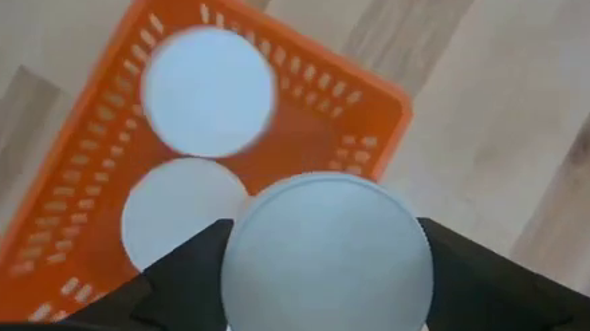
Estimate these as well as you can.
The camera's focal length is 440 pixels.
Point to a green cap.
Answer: not visible
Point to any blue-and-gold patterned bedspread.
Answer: blue-and-gold patterned bedspread not visible
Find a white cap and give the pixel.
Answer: (323, 279)
